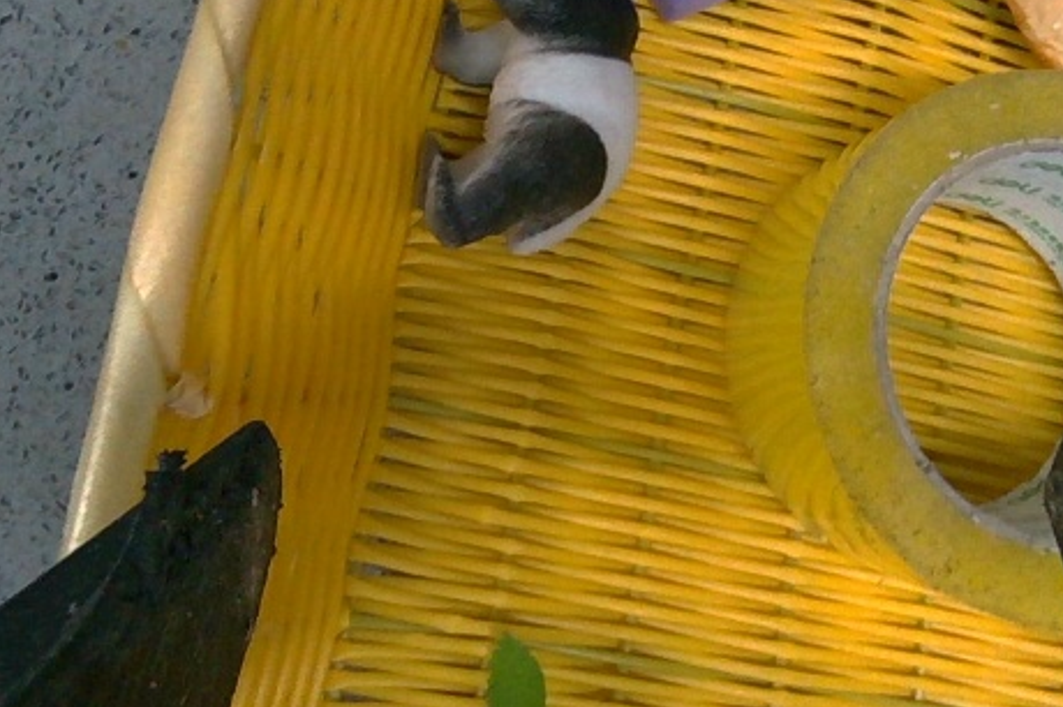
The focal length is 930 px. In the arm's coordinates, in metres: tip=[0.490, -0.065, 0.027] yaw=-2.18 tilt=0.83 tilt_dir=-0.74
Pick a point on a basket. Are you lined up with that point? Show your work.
Basket: at (518, 458)
Spot straight below the gripper: (540, 518)
Gap right in the picture: about -0.005 m
Gap up in the picture: about 0.012 m
Picture right, in the arm's axes = (cos(yaw), sin(yaw)) = (cos(-2.18), sin(-2.18)) = (-0.572, -0.820)
Picture up, in the arm's axes = (-sin(yaw), cos(yaw)) = (0.820, -0.572)
Move = gap right * picture right + gap up * picture up = -0.005 * (-0.572, -0.820) + 0.012 * (0.820, -0.572) = (0.013, -0.003) m
Target = tip + move = (0.490, -0.065) + (0.013, -0.003) = (0.503, -0.068) m
Length of the move = sqrt(0.013^2 + (-0.003)^2) = 0.013 m
Lined up (within 0.02 m)? 0.013 < 0.02, so yes
